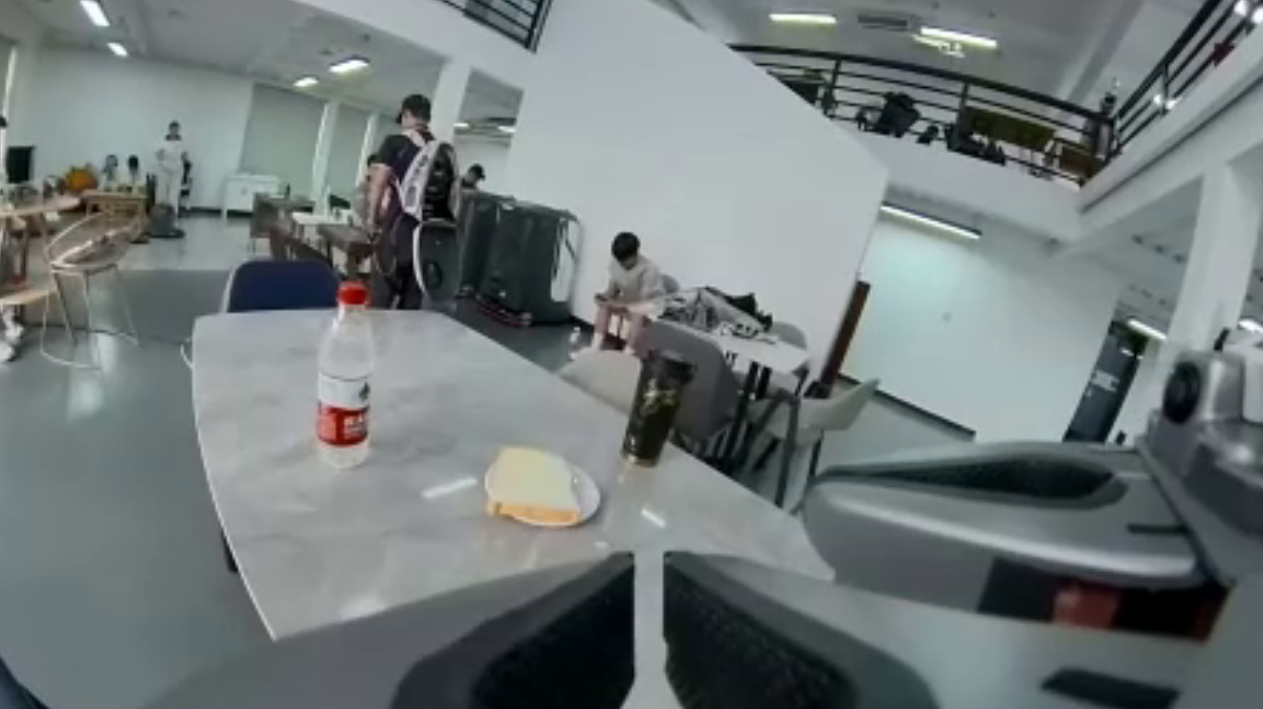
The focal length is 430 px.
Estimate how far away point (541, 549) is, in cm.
45.5
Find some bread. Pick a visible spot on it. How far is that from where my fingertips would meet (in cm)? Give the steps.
Where the fingertips would meet: pixel (672, 538), depth ≈ 11.0 cm
Bread: pixel (532, 489), depth ≈ 52.6 cm
Forward = object depth − fingertip depth = 52.6 − 11.0 = 41.6 cm
Right of the fingertips ≈ -14.8 cm
Down from the fingertips ≈ 13.8 cm
Distance = √(forward² + right² + down²) = √(41.6² + (-14.8)² + 13.8²) = 46.3 cm
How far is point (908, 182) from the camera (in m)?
3.77
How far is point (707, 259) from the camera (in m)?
3.30
